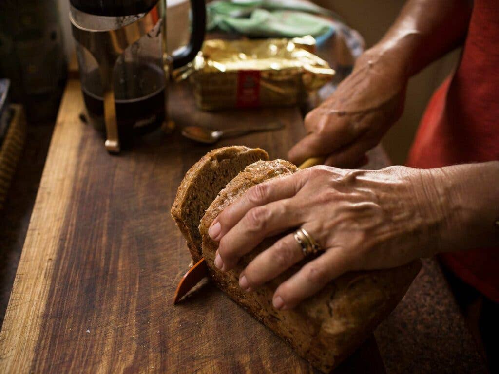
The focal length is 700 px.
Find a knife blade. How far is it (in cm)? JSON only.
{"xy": [201, 263], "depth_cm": 60.9}
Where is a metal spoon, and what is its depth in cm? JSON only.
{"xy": [228, 132], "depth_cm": 78.4}
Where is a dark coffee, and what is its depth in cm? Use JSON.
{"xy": [133, 107], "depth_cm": 73.6}
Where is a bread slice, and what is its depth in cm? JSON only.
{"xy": [208, 188], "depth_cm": 62.0}
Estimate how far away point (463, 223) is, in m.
0.552
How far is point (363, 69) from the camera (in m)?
0.720
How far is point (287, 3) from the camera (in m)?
0.967
